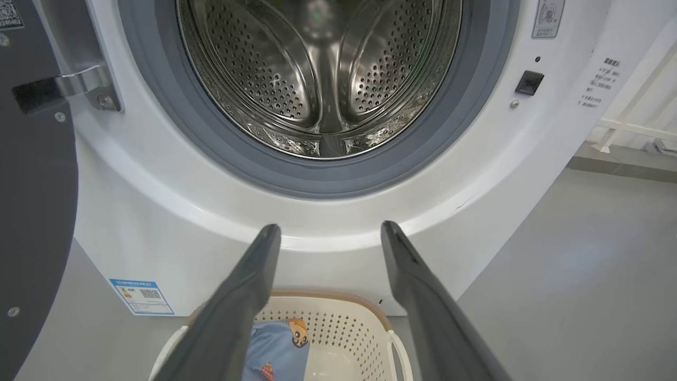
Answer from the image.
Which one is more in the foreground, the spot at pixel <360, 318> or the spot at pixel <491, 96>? Between the spot at pixel <360, 318> and the spot at pixel <491, 96>, the one more in the foreground is the spot at pixel <491, 96>.
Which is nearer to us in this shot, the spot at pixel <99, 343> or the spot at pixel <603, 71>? Comparing the spot at pixel <99, 343> and the spot at pixel <603, 71>, the smaller distance from the camera belongs to the spot at pixel <603, 71>.
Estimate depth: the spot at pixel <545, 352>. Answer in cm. The distance between the lens and the spot at pixel <545, 352> is 50.3 cm.
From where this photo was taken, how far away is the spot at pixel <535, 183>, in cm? The spot at pixel <535, 183> is at a depth of 31.4 cm.
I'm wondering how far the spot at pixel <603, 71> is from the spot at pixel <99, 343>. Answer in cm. Measured point to point, the spot at pixel <99, 343> and the spot at pixel <603, 71> are 75.9 cm apart.
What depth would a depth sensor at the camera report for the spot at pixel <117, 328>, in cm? The distance between the lens and the spot at pixel <117, 328> is 42.9 cm.
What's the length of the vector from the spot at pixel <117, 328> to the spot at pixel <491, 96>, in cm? As the crow flies, the spot at pixel <117, 328> to the spot at pixel <491, 96> is 64.9 cm.
